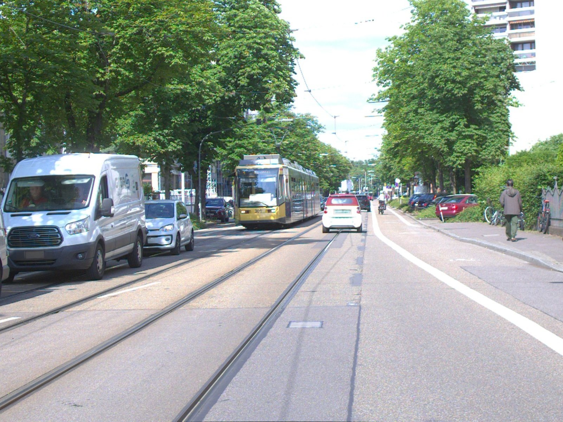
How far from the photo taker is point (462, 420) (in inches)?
320

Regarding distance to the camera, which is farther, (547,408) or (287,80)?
(287,80)

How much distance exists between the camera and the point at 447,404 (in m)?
8.69

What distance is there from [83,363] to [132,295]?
294 inches

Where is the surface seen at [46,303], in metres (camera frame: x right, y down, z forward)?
(-3.43, 1.34, 17.53)

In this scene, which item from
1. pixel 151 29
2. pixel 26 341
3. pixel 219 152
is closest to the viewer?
pixel 26 341

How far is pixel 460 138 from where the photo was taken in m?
71.6

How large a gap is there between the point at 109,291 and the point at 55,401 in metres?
10.7

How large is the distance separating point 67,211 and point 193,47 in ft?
73.1

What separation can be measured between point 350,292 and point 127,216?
7.36m

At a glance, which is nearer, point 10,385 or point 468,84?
point 10,385

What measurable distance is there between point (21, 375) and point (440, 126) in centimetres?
6269

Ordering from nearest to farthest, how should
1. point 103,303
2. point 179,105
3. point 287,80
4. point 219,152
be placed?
point 103,303
point 179,105
point 287,80
point 219,152

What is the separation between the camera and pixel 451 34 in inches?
2860

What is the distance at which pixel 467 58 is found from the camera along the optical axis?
74.8m

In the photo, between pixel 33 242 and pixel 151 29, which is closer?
pixel 33 242

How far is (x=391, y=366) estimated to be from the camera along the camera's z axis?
10.6m

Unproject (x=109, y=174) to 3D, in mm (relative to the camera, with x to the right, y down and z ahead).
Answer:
(-3333, -697, 23304)

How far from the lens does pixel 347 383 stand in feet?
31.7

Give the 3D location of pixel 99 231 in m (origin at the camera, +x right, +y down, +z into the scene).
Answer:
(-3.35, 0.38, 22.19)

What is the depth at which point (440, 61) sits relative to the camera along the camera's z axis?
234 feet

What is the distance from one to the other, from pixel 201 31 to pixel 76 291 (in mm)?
24837

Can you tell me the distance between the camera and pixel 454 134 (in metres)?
70.9
